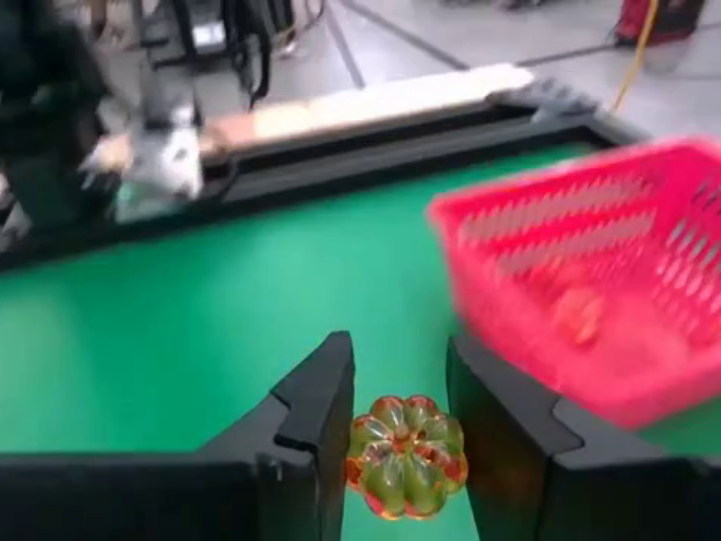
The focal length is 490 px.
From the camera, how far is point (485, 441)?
77 mm

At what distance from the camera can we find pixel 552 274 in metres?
0.251

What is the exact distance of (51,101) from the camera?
25.1cm

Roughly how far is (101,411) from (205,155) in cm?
20.0

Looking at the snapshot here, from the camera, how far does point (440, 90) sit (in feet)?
1.481

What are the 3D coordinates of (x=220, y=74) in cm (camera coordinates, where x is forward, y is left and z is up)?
(300.0, 87.2, 121.5)

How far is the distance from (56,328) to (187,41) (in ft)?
11.183

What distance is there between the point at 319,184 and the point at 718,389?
9.31 inches

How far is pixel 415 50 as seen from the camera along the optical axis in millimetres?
3221

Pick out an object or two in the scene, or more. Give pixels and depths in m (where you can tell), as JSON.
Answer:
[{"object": "small orange pumpkin trinket", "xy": [406, 454]}, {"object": "red bin", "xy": [621, 271], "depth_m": 0.261}]

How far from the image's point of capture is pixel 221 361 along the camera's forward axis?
0.229 meters

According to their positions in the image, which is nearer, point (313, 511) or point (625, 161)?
point (313, 511)

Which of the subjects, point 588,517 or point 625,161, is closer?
point 588,517

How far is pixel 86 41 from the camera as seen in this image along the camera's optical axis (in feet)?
0.822

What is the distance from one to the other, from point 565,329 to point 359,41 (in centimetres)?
366.4

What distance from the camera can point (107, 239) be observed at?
0.972 ft

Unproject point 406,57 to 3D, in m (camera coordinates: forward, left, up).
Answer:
(3.125, -0.294, 1.366)

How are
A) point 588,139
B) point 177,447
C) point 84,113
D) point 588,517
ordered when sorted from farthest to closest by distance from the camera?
1. point 588,139
2. point 84,113
3. point 177,447
4. point 588,517
